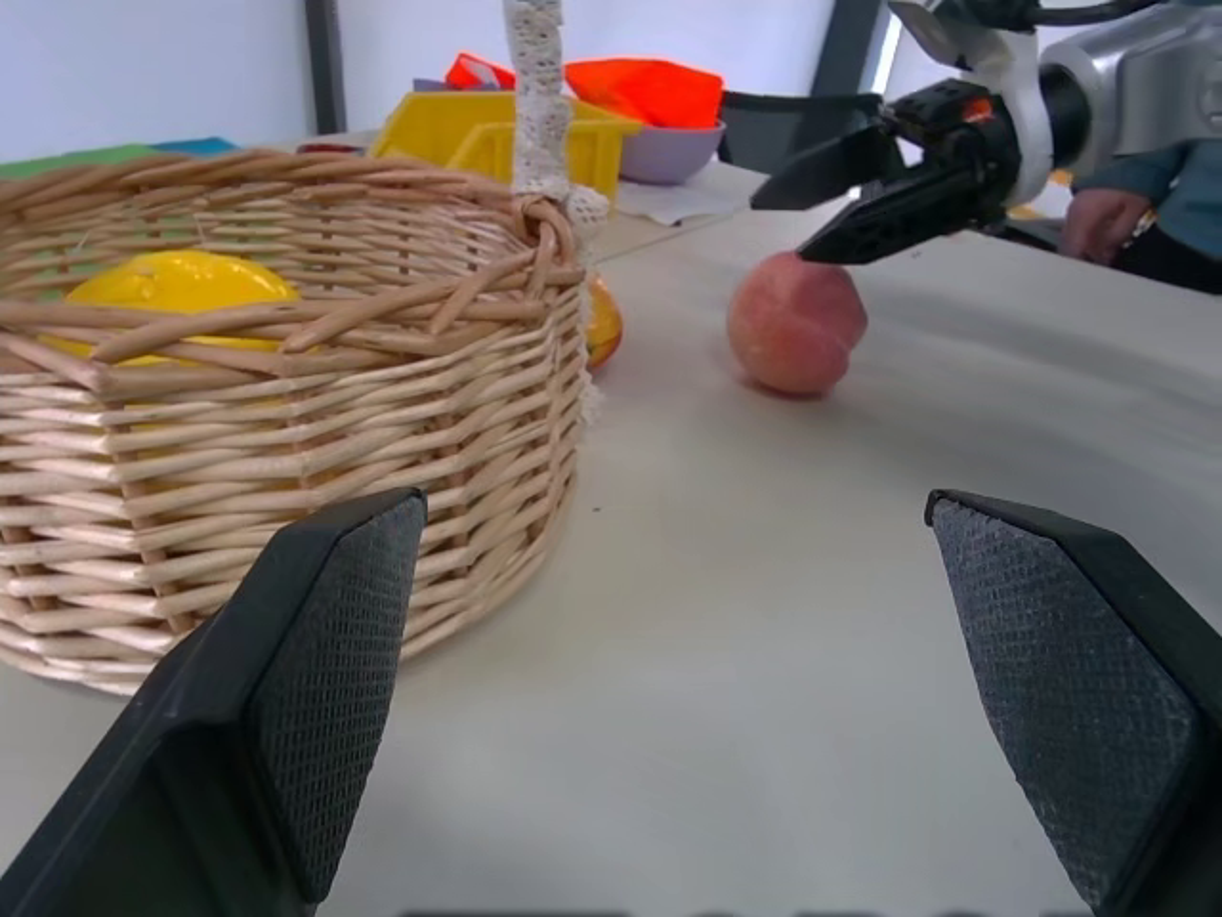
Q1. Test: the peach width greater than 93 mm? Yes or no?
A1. No.

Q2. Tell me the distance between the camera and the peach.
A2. Somewhere near 341 mm.

